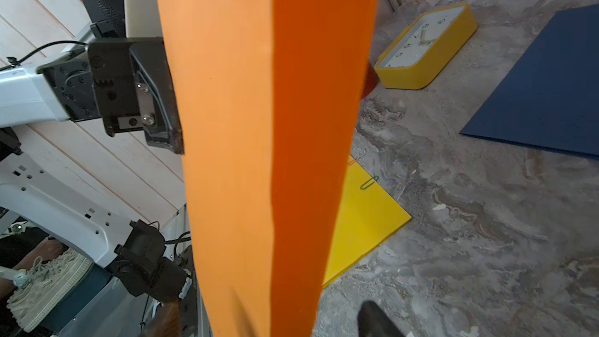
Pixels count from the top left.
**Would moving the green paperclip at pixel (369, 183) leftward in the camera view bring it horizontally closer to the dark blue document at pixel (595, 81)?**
no

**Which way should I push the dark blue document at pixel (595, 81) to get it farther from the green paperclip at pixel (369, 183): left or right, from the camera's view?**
right

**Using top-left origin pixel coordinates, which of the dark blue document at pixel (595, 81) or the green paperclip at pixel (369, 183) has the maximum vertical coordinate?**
the green paperclip

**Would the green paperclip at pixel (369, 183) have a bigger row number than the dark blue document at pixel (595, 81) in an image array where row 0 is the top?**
yes

